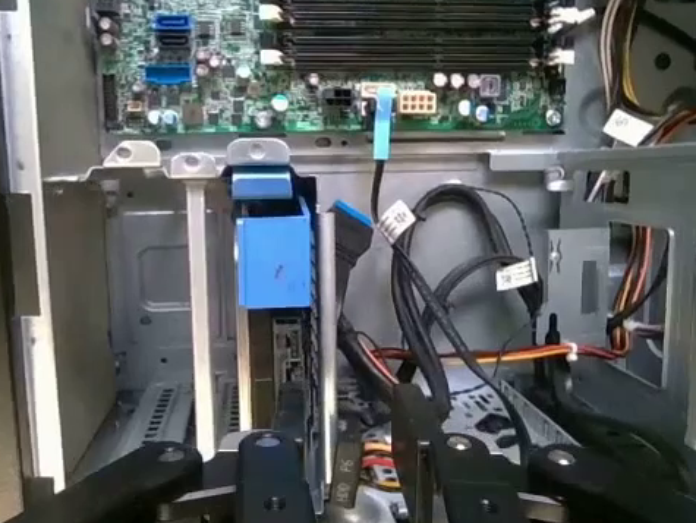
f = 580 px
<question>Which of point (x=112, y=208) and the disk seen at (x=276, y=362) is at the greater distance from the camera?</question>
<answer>point (x=112, y=208)</answer>
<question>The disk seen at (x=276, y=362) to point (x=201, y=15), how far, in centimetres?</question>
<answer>19.5 centimetres</answer>
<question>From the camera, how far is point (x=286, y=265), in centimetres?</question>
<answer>16.5 centimetres</answer>
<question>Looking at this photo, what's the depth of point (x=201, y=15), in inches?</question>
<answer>11.1 inches</answer>
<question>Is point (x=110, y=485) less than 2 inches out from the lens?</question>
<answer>no</answer>
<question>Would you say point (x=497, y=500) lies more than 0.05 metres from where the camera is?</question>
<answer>yes</answer>
